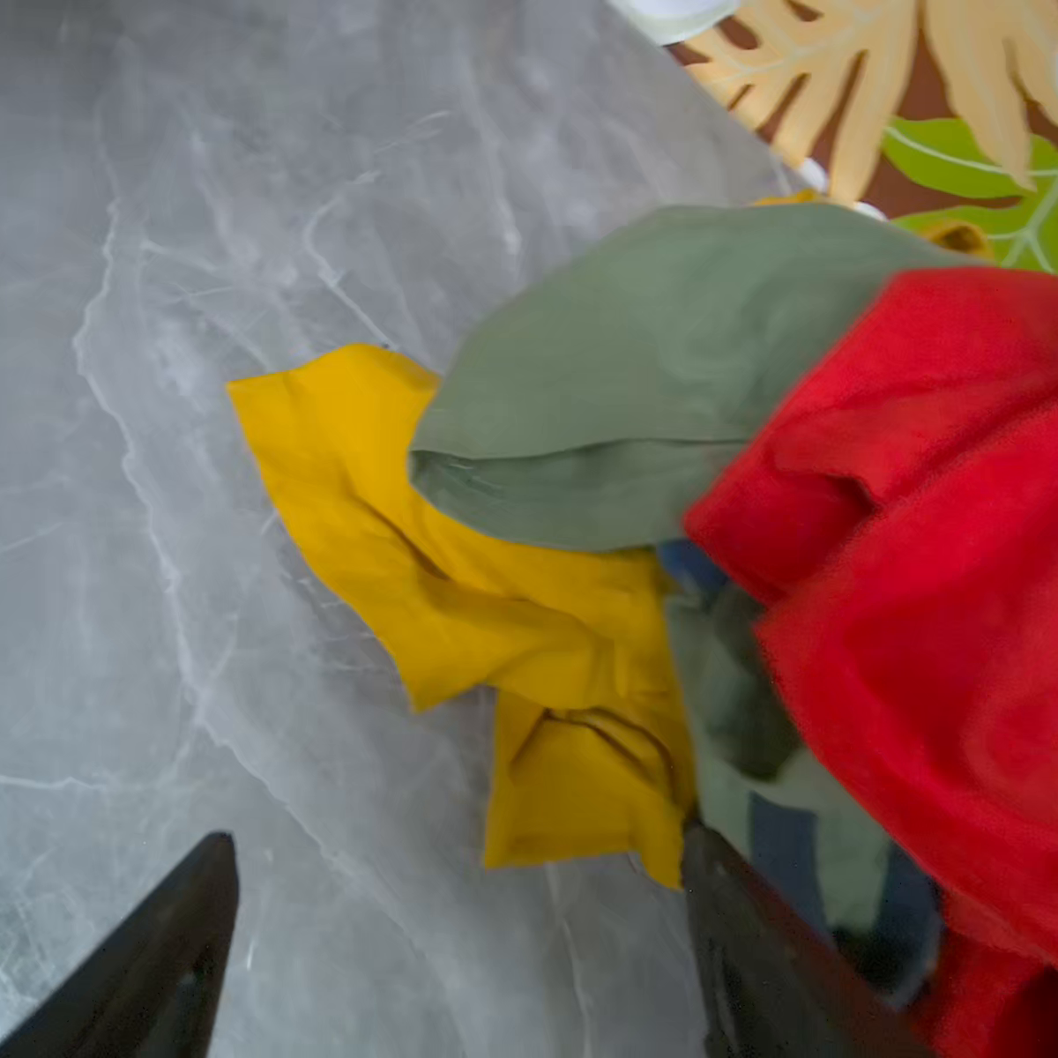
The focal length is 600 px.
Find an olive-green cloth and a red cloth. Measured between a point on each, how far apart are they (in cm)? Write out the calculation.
Olive-green cloth: at (608, 391), depth ≈ 19.0 cm
Red cloth: at (1008, 516), depth ≈ 12.7 cm
Offset across the image ≈ 8.0 cm
Depth offset = 19.0 - 12.7 = 6.3 cm
Total distance = √(offset across the image² + depth offset²) = √(8.0² + 6.3²) = 10.2 cm
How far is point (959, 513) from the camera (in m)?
0.128
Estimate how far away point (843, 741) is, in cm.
13.1
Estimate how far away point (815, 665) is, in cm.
13.1
